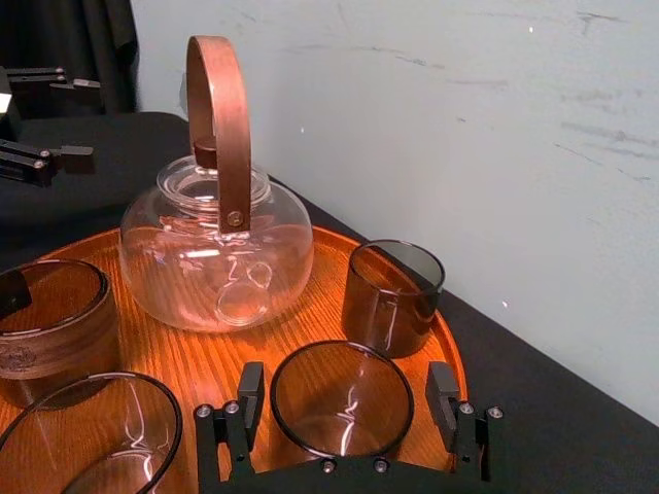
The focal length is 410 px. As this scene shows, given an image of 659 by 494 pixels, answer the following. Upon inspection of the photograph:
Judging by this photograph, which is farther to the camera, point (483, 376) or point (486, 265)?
point (486, 265)

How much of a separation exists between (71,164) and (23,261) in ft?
0.445

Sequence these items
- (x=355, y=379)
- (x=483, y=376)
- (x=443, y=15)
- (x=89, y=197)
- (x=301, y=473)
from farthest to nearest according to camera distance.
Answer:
(x=89, y=197) > (x=443, y=15) > (x=483, y=376) > (x=355, y=379) > (x=301, y=473)

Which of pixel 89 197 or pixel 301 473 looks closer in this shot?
pixel 301 473

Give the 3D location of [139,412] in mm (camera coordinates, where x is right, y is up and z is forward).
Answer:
(-92, -76, 193)

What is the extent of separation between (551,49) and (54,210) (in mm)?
473

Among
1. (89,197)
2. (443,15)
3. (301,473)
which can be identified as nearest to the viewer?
(301,473)

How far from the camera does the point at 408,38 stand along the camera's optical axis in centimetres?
34.1

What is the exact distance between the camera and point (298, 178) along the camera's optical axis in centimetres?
52.0

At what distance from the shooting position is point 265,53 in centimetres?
50.3

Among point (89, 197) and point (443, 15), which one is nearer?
point (443, 15)

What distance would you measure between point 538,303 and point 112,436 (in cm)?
29.6

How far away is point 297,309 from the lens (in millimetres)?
322

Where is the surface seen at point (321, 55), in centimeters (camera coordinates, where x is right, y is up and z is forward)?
(-1.0, 21.1, 42.8)

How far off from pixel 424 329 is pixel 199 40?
0.757ft

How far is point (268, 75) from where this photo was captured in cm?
51.3

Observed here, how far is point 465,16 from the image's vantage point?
298mm

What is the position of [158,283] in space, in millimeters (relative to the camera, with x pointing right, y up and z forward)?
(-114, -20, 267)

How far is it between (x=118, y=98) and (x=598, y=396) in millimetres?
968

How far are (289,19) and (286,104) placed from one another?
0.304 feet

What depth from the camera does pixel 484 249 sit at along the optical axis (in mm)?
337

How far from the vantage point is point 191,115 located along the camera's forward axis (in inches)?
12.38

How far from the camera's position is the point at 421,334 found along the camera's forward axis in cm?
28.3
